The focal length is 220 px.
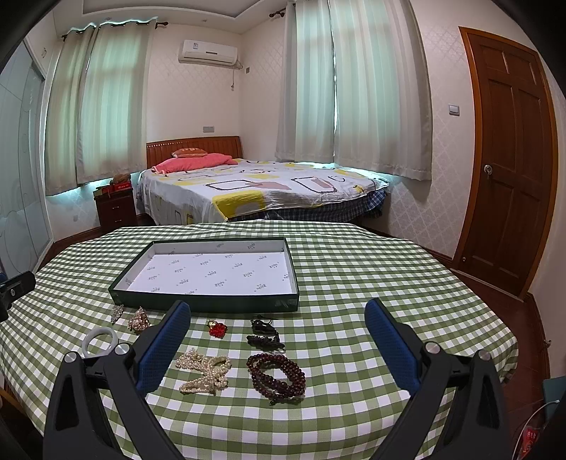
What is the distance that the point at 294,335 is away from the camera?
27.6 cm

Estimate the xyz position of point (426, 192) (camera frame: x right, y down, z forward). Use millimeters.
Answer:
(1149, -384, 1340)

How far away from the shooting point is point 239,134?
2.899 m

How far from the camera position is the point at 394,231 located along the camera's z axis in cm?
164.2

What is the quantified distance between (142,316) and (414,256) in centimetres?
61.1

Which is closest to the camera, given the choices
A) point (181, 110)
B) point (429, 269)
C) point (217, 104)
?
point (429, 269)

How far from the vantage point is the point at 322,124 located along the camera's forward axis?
177.0 centimetres

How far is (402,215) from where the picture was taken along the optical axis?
60.97 inches

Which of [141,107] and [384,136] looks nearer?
[384,136]

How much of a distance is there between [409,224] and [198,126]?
2.733 meters

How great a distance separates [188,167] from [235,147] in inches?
42.52

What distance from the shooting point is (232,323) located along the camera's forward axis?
295 millimetres

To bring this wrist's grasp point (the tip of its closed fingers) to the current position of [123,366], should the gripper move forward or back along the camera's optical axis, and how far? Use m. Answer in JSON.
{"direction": "back", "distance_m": 0.077}

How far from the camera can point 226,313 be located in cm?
31.3

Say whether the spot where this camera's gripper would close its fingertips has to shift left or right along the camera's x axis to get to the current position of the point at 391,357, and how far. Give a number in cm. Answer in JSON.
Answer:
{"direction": "right", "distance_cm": 4.9}

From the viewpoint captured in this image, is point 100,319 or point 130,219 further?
point 130,219

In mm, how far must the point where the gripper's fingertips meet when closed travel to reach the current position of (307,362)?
155

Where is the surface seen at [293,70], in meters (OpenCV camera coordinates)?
(0.187, -1.824, 1.757)

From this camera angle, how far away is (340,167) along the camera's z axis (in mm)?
1853

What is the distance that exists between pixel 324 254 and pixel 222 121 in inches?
115.77

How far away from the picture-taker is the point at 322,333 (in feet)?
0.908

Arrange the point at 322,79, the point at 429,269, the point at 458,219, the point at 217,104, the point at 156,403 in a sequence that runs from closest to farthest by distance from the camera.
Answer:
the point at 156,403 < the point at 429,269 < the point at 458,219 < the point at 322,79 < the point at 217,104

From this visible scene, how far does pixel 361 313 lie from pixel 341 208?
999 mm

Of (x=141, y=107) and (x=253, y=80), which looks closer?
(x=141, y=107)

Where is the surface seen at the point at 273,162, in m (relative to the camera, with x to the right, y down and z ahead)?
(-0.028, -0.888, 2.303)

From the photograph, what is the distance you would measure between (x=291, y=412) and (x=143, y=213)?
103.48 inches

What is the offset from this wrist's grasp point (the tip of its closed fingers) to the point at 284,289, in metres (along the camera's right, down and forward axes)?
(0.014, 0.044, 0.241)
